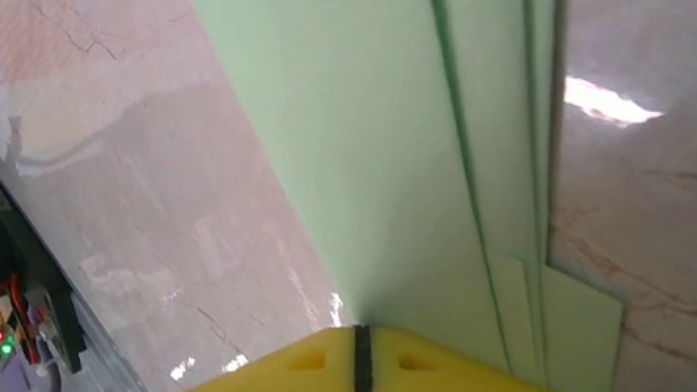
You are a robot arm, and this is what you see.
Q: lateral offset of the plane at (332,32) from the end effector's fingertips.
left 4mm
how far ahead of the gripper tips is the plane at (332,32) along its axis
6mm
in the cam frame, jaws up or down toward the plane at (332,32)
up
